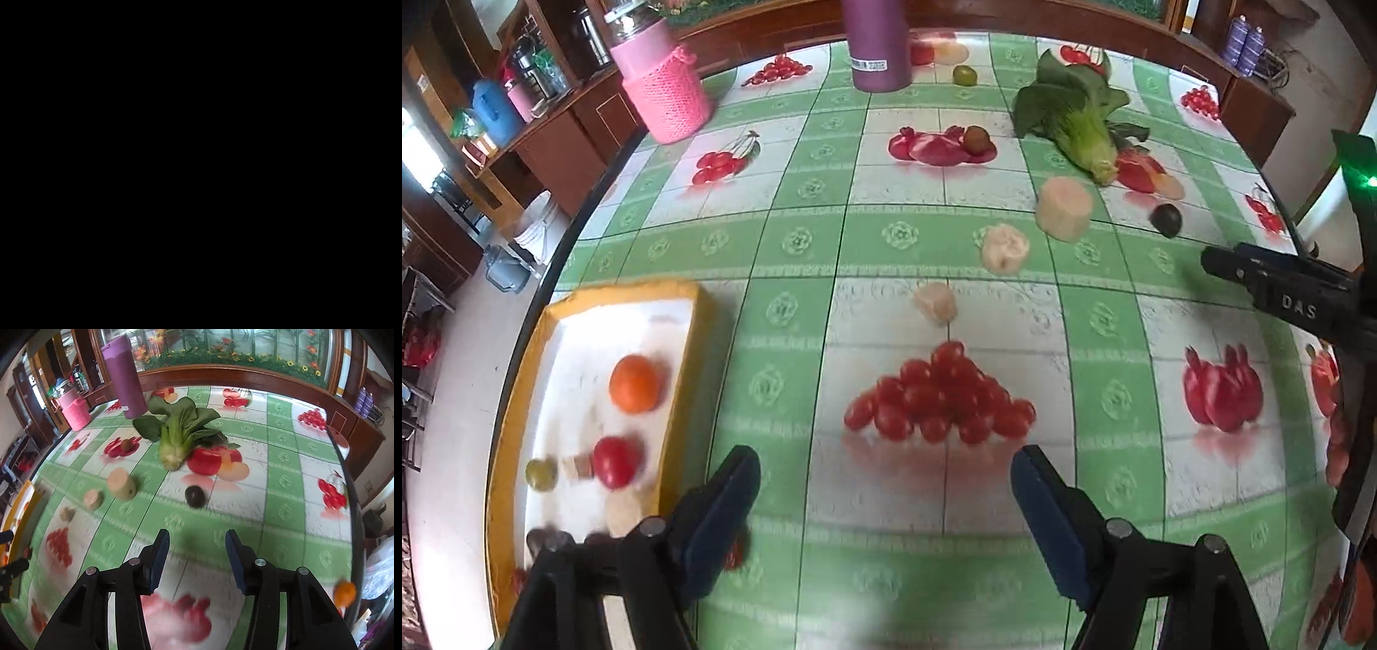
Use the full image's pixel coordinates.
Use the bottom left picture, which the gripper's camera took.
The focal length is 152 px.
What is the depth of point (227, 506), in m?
0.17
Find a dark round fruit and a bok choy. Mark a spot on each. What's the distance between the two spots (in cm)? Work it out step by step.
Dark round fruit: pixel (195, 496), depth ≈ 16.1 cm
Bok choy: pixel (177, 432), depth ≈ 19.2 cm
Offset in the image plane ≈ 8.9 cm
Depth offset = 19.2 − 16.1 = 3.1 cm
Distance = √(offset in the image plane² + depth offset²) = √(8.9² + 3.1²) = 9.4 cm
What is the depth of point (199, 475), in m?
0.20
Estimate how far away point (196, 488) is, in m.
0.16
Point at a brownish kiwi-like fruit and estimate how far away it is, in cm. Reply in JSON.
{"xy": [126, 444], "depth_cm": 23.3}
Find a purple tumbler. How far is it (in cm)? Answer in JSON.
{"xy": [123, 378], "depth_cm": 23.2}
